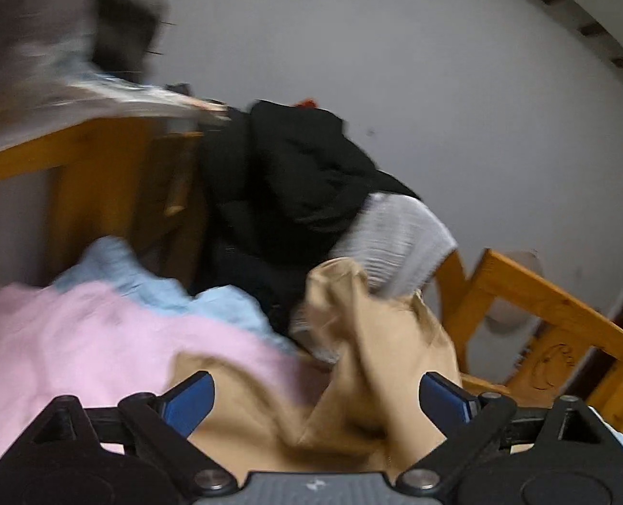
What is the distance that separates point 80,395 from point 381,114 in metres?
1.993

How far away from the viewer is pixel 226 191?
717 mm

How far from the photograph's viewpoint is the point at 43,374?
0.728 feet

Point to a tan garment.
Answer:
[361, 341]

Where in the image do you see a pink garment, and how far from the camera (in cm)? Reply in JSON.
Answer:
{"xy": [88, 341], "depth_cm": 28.1}

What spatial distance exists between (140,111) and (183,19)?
1995mm

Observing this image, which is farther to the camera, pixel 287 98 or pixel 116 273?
pixel 287 98

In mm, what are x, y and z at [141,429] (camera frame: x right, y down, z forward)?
(-41, 42, 71)

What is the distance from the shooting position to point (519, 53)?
170.5cm

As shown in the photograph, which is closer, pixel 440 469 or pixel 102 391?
pixel 440 469

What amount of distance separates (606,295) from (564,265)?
64.4cm

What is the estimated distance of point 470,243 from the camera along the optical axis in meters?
2.129

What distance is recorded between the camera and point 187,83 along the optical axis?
6.097 ft

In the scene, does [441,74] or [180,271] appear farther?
[441,74]

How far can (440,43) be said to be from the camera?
5.711 feet

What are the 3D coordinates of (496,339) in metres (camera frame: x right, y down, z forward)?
(1.297, 0.584, 2.203)

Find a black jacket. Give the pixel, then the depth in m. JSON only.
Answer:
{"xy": [294, 183], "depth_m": 0.655}

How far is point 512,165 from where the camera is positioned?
195.8 centimetres

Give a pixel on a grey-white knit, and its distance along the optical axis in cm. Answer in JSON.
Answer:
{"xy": [400, 240], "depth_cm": 85.7}

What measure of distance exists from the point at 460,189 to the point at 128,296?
203.7cm

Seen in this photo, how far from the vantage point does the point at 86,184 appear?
37.2 cm
